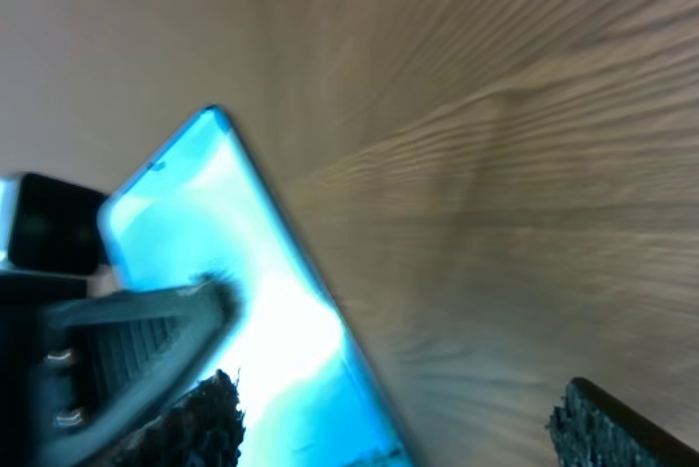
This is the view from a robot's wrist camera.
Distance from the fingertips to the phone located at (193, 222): ten centimetres.
